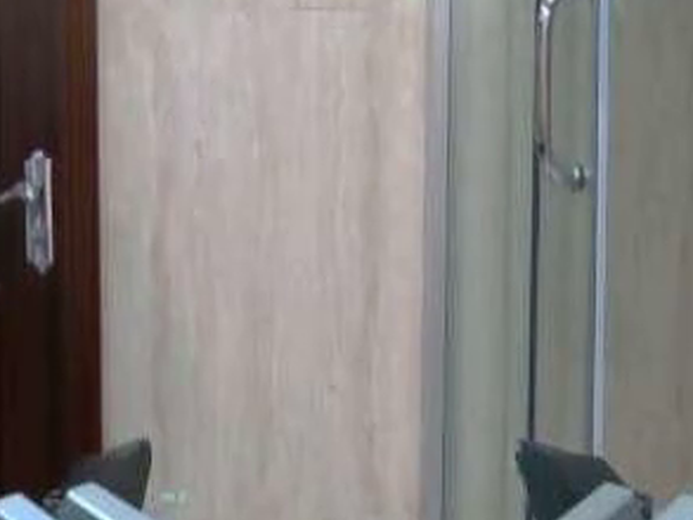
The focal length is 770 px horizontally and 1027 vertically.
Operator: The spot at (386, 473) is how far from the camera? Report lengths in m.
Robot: 1.26 m
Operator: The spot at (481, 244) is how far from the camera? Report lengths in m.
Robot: 1.23 m
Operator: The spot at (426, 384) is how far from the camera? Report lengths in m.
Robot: 1.26 m
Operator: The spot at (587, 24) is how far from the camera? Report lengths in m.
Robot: 0.77 m
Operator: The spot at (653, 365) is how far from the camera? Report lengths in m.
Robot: 1.32 m
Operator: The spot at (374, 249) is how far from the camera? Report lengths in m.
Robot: 1.23 m
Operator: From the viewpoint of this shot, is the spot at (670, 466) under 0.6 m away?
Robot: Nope
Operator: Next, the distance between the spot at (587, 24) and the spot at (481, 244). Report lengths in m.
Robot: 0.49 m
